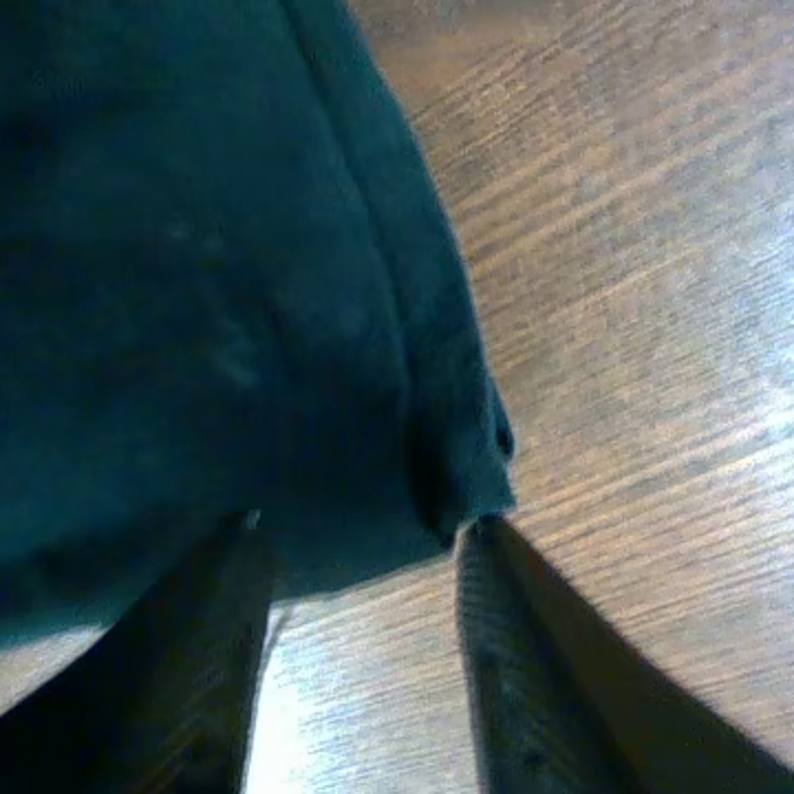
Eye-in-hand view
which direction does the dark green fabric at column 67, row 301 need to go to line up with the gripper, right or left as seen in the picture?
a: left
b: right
b
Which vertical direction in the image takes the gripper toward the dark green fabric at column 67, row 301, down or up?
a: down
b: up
b
